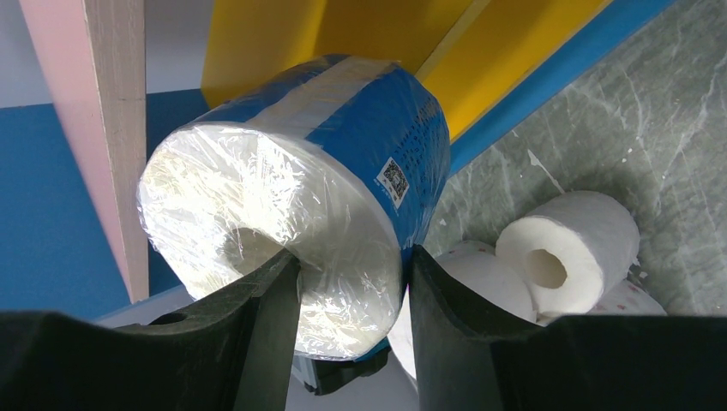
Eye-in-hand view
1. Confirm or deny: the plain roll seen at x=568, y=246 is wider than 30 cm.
No
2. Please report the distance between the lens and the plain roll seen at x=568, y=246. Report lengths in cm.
32.7
